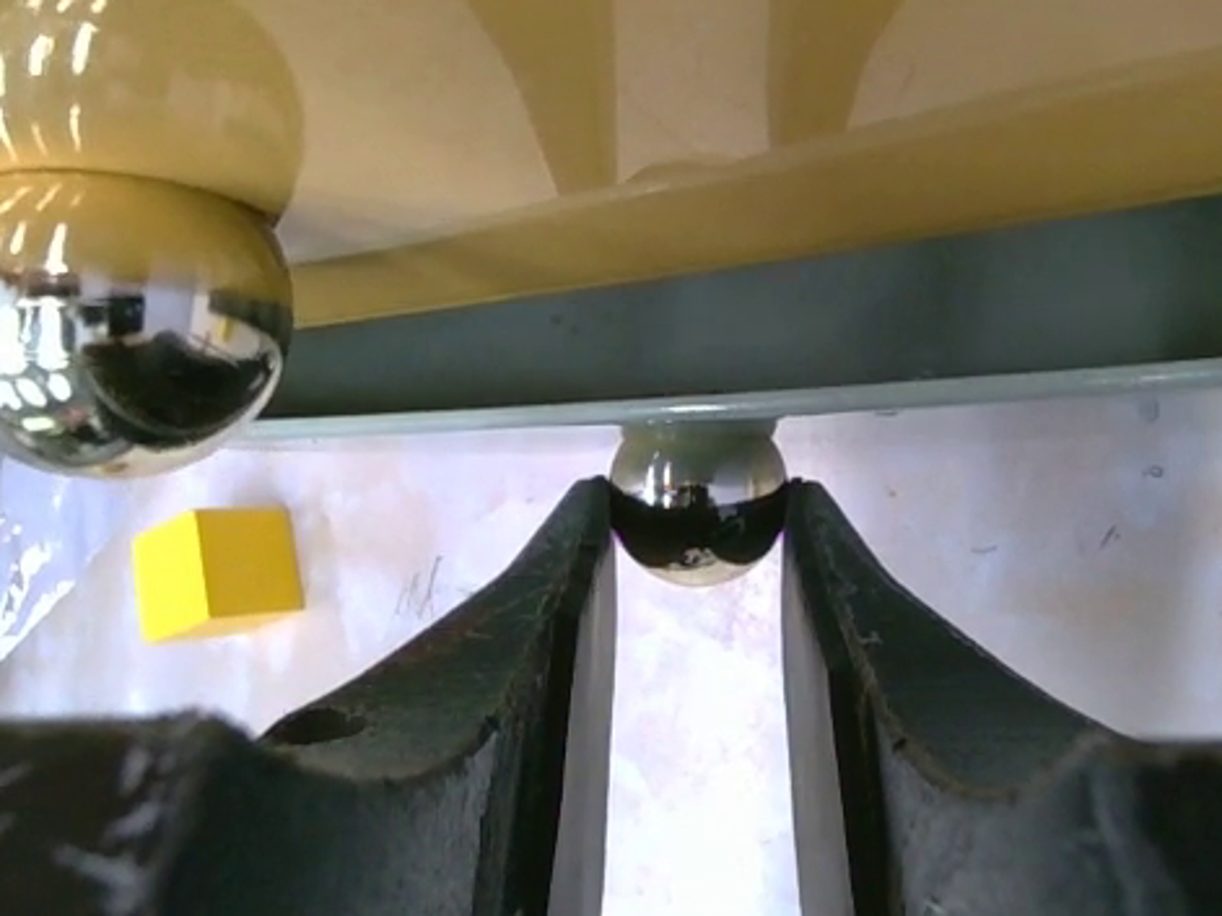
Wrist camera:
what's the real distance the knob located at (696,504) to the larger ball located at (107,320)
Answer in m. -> 0.070 m
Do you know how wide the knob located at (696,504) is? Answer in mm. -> 21 mm
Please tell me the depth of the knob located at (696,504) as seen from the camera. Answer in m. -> 0.133 m
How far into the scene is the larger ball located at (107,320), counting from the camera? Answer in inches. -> 3.1 in
